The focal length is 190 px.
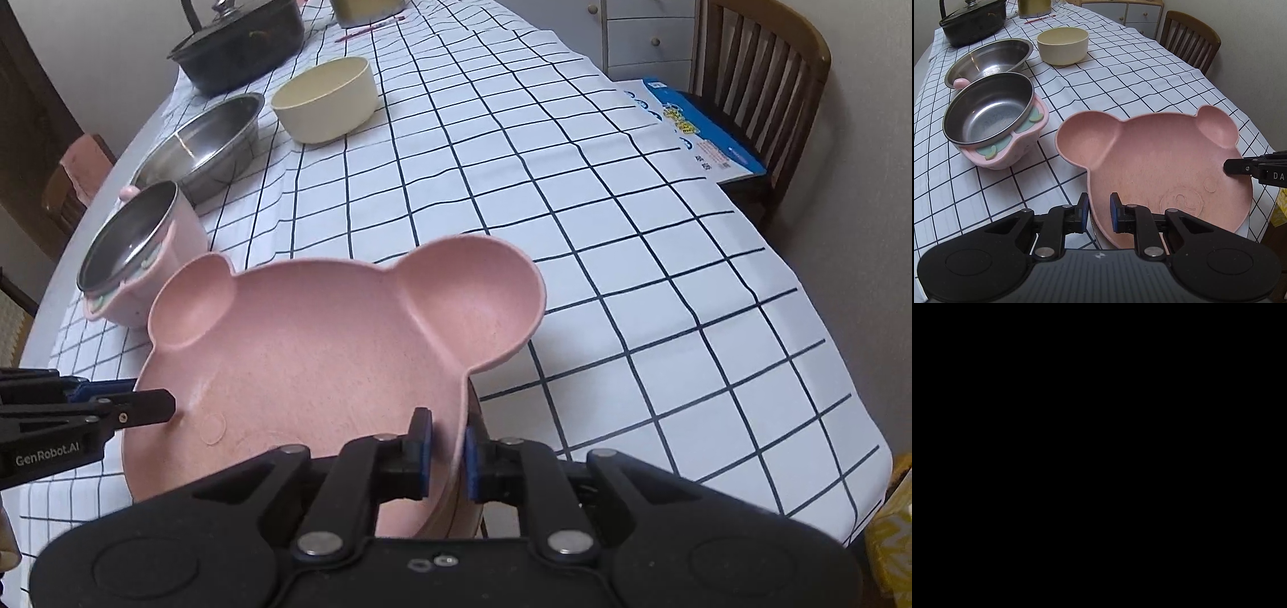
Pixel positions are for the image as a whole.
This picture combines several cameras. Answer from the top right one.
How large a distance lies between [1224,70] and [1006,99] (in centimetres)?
108.0

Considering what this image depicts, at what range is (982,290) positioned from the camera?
1.35 inches

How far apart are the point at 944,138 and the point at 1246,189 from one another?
17.52 inches

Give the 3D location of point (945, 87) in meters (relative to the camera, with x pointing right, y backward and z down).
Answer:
(-0.373, -0.311, -0.156)

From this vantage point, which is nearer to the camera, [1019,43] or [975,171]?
[975,171]

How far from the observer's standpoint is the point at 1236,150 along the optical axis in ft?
0.639

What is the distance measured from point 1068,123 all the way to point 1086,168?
0.179 feet

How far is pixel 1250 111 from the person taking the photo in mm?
765

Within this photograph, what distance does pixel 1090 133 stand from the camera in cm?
19.9

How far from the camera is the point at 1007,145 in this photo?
161mm

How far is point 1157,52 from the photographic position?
437mm

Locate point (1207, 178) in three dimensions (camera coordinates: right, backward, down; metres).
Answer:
(0.129, -0.197, 0.033)

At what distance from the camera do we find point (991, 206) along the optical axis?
7.43 inches

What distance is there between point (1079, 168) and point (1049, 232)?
157mm

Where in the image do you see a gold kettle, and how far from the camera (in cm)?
[1033,0], 51.6 cm

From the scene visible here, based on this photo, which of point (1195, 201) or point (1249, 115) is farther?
point (1249, 115)

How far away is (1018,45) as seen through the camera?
1.071 ft
